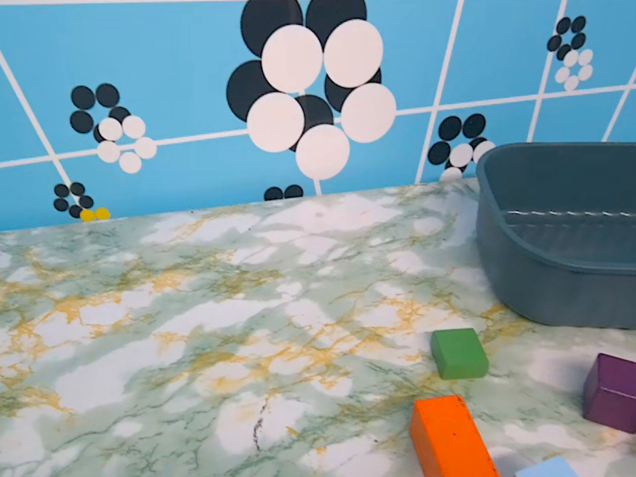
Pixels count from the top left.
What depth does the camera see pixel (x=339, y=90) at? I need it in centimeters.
49.9
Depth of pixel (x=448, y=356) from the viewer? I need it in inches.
13.9
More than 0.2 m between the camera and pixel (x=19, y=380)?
Yes.
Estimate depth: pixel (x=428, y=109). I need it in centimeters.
53.0
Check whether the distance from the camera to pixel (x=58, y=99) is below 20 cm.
No.
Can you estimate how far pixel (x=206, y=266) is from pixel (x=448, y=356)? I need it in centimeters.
21.1
